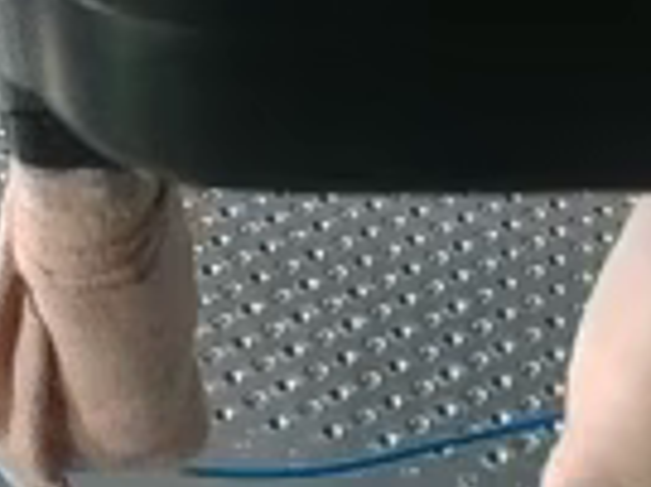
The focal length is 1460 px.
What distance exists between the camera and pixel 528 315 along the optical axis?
0.583 m

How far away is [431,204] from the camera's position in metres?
0.636

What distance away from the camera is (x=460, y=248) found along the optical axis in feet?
2.020

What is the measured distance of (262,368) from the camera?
21.62 inches

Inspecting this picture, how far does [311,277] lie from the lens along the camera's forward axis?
592 millimetres

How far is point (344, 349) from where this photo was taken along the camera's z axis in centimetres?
55.8

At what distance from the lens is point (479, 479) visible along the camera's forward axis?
510 millimetres
